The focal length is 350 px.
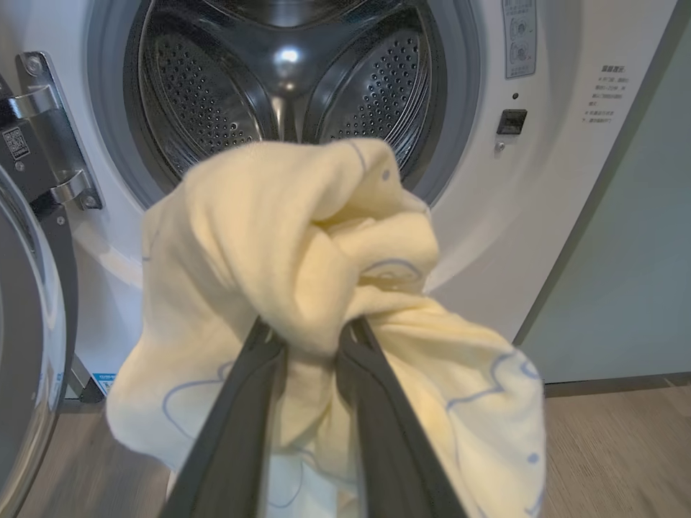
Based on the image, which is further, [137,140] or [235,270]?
[137,140]

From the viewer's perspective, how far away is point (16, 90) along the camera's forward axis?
25.3 cm

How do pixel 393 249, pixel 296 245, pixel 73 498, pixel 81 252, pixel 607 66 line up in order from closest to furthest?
1. pixel 296 245
2. pixel 393 249
3. pixel 607 66
4. pixel 81 252
5. pixel 73 498

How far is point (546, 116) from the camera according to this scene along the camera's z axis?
31.8 centimetres

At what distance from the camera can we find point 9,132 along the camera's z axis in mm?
232

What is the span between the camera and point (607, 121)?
0.317m

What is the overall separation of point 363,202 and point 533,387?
0.068 m

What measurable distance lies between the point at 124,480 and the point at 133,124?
1.743ft

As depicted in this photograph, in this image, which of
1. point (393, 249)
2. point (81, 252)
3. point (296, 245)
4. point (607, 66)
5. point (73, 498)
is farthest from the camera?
point (73, 498)

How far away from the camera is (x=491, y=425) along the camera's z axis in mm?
101

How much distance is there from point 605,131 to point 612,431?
1.818 feet

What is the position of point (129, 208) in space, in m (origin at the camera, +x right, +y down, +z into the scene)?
(-0.217, -0.051, 0.337)

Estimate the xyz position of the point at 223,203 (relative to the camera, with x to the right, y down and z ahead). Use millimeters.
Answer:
(-31, -14, 87)

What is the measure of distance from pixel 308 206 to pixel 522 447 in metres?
0.087

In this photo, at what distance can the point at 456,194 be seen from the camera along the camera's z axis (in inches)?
14.49

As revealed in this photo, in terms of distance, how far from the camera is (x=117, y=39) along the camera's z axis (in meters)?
0.246

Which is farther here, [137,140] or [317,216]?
[137,140]

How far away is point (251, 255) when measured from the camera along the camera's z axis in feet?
0.261

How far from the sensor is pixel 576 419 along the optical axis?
639 millimetres

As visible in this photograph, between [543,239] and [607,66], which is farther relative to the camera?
[543,239]

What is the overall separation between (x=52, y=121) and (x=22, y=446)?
0.250 m

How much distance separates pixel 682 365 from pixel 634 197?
0.430 metres

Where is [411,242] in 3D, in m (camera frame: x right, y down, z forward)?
(0.019, -0.004, 0.103)
